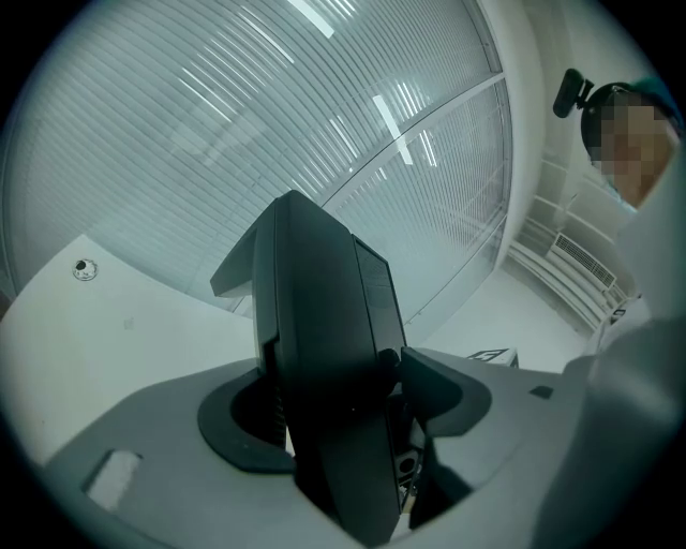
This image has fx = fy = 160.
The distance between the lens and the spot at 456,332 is 66 inches.
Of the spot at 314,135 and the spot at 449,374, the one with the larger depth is the spot at 314,135.
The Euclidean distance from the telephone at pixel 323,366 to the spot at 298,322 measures 1 inch.
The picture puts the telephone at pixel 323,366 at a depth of 3 inches.
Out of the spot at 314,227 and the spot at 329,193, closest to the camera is the spot at 314,227.
